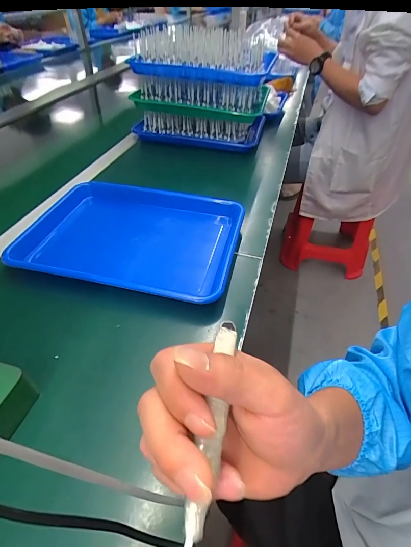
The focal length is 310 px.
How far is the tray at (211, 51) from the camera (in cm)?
73.6
